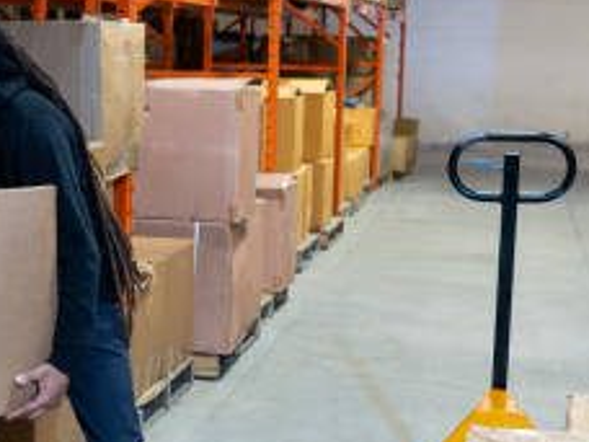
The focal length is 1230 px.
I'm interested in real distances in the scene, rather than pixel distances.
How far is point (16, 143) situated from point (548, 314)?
5642 millimetres

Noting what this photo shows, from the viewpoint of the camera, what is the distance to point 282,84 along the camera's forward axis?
1055 cm

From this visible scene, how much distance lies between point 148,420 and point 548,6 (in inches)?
734

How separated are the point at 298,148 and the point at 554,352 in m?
3.16

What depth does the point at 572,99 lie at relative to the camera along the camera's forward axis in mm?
22741

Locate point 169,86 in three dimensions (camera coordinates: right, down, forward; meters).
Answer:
(-0.60, -0.65, 5.90)

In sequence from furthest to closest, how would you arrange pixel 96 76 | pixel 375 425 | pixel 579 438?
pixel 375 425 > pixel 96 76 > pixel 579 438

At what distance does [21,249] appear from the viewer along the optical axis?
276cm

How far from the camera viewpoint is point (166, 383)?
529 centimetres

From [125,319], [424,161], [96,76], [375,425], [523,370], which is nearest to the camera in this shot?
[125,319]

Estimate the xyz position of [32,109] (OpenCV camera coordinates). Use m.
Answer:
(-0.62, -0.26, 2.87)

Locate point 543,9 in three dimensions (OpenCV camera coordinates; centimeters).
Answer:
(430, -370, 2258)

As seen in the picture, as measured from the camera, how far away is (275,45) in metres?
8.93

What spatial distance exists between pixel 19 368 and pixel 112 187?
229 centimetres

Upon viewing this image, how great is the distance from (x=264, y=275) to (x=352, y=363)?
1.13 meters

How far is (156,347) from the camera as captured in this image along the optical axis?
5.14 m

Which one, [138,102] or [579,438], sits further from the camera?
[138,102]

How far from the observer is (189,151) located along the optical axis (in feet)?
19.2

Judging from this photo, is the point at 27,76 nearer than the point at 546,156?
Yes

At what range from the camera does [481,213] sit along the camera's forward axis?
511 inches

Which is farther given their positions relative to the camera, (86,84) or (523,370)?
(523,370)

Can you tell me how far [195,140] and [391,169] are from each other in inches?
436

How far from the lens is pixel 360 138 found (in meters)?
14.4
